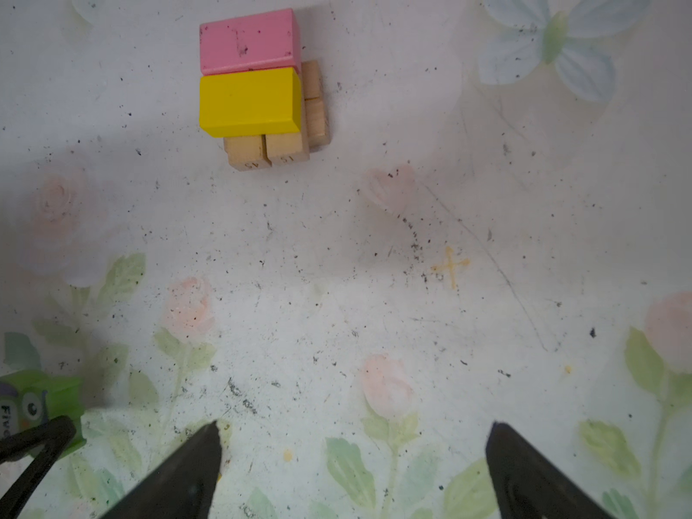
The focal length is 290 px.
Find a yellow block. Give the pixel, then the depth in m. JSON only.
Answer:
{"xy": [248, 100], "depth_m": 0.179}

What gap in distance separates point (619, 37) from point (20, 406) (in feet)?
1.443

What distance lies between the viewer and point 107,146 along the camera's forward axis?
0.819 ft

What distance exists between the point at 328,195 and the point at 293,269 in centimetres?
5.7

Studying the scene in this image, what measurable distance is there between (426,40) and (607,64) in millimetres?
116

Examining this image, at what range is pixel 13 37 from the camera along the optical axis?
10.73 inches

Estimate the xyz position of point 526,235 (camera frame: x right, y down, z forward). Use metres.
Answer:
(0.119, -0.014, 0.189)

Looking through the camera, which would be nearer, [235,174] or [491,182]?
[491,182]

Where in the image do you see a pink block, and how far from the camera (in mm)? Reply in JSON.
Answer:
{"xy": [246, 40], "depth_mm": 181}

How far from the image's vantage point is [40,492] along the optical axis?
244 mm

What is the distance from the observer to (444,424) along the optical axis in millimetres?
191

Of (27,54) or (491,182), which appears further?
(27,54)

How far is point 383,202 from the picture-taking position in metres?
0.207

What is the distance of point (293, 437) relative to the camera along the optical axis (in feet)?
0.683

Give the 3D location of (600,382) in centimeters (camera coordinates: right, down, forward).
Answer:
(16.2, 7.3, 17.6)

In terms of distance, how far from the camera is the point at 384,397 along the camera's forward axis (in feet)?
0.652

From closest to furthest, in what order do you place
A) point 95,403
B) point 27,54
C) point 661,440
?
1. point 661,440
2. point 95,403
3. point 27,54

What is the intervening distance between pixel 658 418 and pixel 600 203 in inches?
5.09

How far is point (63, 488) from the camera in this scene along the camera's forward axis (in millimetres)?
240
